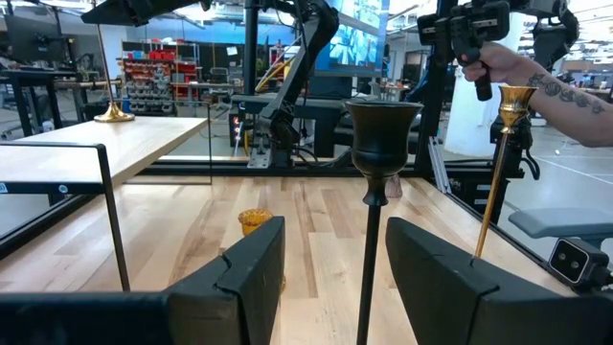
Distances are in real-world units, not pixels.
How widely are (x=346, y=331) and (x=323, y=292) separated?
0.214ft

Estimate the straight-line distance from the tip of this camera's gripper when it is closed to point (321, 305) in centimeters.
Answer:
29.8

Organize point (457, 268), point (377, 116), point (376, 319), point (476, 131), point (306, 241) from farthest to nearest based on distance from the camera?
point (476, 131) > point (306, 241) > point (376, 319) > point (377, 116) > point (457, 268)

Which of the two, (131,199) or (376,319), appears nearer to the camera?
(376,319)

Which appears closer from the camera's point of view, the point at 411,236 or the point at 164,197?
the point at 411,236

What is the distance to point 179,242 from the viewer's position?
48.4cm

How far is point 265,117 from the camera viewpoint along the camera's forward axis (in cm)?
72.4

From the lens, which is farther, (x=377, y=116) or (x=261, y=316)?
(x=377, y=116)

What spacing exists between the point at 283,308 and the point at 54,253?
0.351 meters

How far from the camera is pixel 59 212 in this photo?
53.1 centimetres

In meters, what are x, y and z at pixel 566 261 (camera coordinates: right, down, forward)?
(0.362, 0.121, 0.431)

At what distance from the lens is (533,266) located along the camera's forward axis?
1.485 ft

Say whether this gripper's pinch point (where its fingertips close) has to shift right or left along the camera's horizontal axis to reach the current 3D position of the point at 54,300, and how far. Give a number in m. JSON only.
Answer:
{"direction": "left", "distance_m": 0.039}

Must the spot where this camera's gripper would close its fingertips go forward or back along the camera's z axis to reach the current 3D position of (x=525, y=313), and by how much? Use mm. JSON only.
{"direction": "back", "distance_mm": 62}

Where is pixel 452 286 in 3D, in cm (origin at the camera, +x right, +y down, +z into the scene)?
(3.1, 2.4, 6.7)

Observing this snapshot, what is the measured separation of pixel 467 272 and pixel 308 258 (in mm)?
407

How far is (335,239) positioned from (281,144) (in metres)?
0.326

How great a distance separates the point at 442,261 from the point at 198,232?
497 millimetres

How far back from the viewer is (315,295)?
386 millimetres

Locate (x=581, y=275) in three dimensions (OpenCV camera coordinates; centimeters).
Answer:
(36.2, 13.3, 40.7)

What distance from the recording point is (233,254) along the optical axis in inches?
2.95

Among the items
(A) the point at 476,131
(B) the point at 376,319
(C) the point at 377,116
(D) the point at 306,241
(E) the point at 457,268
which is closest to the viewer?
(E) the point at 457,268

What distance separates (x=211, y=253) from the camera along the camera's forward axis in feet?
1.528

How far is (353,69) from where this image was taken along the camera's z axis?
116.8 cm

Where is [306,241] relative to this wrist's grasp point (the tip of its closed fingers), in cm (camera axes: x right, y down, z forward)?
(-1.5, 8.7, 39.4)

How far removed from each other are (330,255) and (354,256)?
0.037 metres

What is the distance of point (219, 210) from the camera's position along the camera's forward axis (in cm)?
58.7
